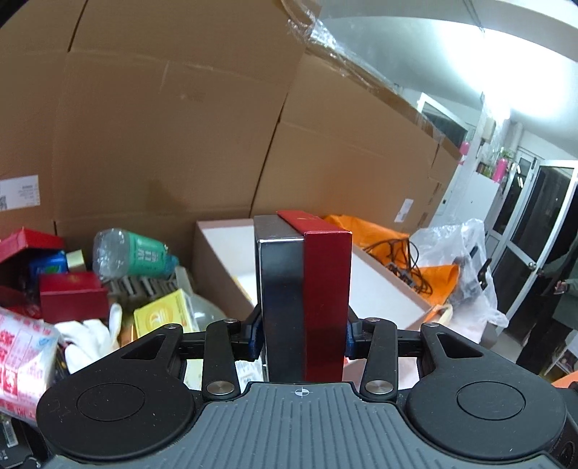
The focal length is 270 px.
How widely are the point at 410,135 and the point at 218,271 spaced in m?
0.635

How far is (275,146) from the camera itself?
434mm

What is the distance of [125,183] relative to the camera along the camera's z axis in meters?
0.300

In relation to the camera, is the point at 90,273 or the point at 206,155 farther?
the point at 206,155

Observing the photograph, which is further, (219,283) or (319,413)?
(219,283)

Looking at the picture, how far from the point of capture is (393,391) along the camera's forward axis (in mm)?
60

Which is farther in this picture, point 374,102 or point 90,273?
point 374,102

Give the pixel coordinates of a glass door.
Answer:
(535, 231)

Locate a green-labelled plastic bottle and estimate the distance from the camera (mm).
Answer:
(134, 258), 274 mm

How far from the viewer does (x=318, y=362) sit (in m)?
0.105

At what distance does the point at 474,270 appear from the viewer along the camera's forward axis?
0.613 meters

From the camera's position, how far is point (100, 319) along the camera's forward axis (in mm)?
226

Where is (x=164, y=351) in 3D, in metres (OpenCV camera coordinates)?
(-0.044, 0.034, 0.074)

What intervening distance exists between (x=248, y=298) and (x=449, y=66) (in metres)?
2.140

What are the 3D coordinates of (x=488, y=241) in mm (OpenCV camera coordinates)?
(1907, -30, 2255)

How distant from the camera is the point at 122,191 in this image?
30.2cm

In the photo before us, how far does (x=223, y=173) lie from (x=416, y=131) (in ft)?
1.891

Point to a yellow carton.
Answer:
(163, 314)

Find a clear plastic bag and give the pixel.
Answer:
(466,260)

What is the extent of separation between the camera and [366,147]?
0.582m

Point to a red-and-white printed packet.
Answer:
[22, 361]

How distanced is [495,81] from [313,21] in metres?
1.835

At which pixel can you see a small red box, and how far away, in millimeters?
[72, 296], 192 millimeters
